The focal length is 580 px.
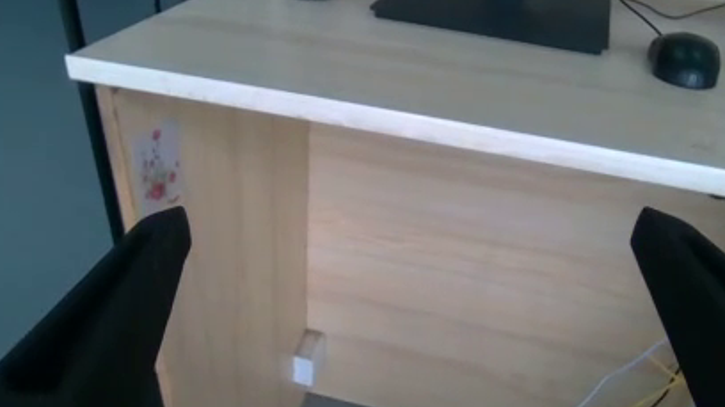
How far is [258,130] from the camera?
2.416 ft

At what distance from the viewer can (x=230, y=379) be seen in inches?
32.75

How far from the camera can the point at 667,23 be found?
25.06 inches

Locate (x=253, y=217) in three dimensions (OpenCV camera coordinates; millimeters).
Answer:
(-143, 22, 781)

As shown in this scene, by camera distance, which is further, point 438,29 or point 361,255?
point 361,255

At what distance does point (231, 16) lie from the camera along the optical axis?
1.801ft

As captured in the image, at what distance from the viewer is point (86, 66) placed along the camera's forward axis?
436mm

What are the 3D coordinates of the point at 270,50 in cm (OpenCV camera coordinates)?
(-7.2, -12.0, 47.7)

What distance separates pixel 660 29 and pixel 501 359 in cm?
66.9

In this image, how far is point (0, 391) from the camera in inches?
3.06

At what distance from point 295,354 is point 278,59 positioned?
0.776 metres

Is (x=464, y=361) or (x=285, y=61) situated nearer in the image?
(x=285, y=61)

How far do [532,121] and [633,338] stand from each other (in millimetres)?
745

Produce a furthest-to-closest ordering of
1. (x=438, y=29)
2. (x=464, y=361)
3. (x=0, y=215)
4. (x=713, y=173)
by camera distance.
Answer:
(x=0, y=215)
(x=464, y=361)
(x=438, y=29)
(x=713, y=173)

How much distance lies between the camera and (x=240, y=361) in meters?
0.856

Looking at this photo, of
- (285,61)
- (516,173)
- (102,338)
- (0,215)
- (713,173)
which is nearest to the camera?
(102,338)

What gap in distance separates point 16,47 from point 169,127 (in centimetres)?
240.9

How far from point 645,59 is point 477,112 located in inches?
9.27

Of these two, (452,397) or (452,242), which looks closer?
(452,242)

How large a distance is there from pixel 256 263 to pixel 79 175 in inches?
50.85

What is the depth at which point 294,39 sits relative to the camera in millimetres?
502

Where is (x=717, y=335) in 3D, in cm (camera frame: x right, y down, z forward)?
(6.1, 2.3, 9.8)

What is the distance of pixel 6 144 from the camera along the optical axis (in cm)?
200.2
